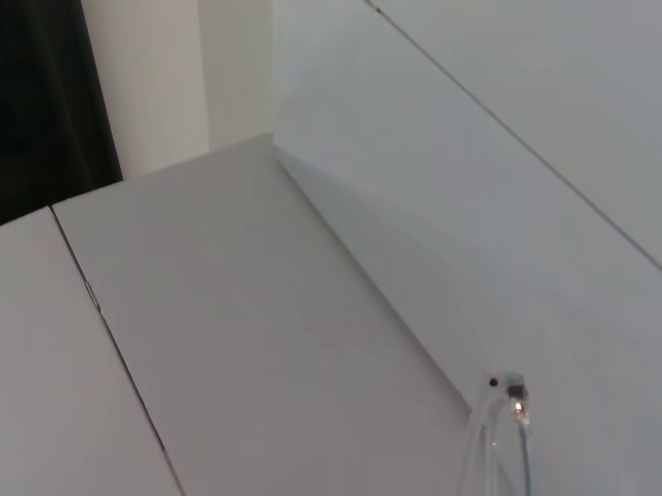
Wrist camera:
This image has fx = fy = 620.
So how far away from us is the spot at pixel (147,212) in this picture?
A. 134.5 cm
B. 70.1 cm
B
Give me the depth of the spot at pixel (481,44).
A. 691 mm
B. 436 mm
B
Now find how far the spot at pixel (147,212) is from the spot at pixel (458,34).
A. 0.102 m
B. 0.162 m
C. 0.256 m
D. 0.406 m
D
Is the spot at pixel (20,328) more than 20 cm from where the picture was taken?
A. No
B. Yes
B
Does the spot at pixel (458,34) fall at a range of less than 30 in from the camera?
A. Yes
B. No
A
